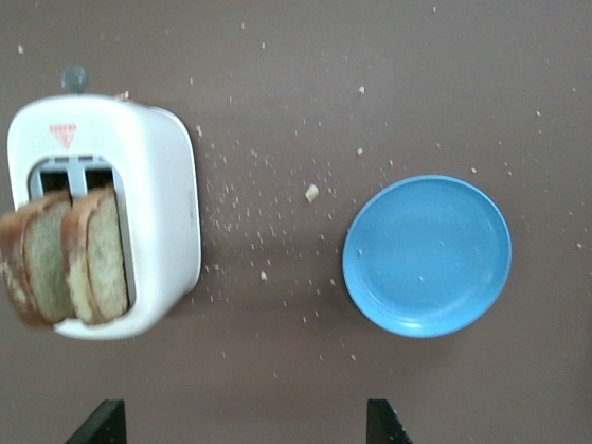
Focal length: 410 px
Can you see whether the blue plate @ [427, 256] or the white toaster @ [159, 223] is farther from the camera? the blue plate
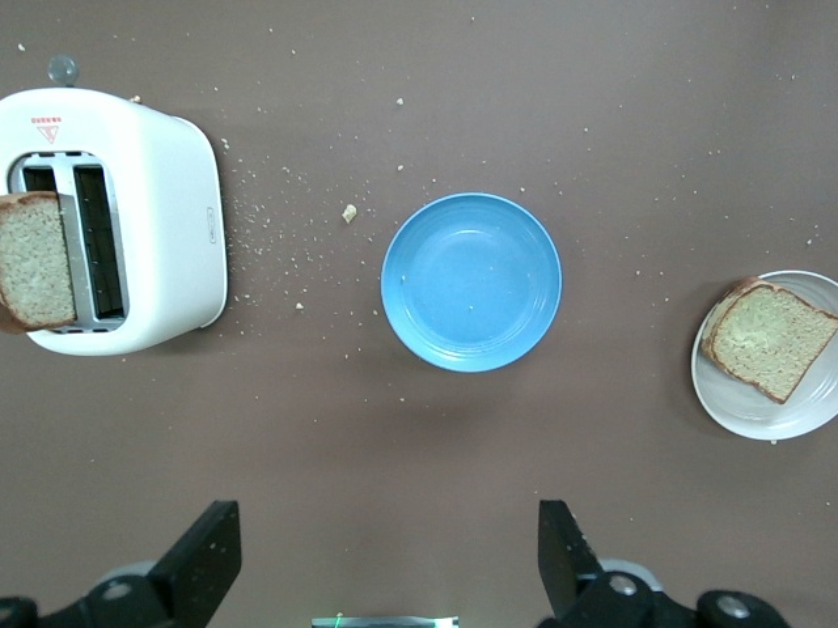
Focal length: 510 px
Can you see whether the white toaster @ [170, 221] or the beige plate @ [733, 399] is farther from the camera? the beige plate
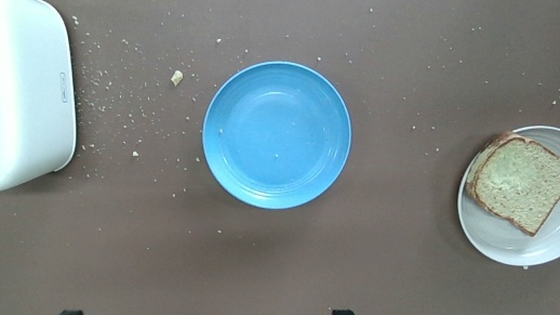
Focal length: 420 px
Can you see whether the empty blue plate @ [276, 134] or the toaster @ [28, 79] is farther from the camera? the empty blue plate
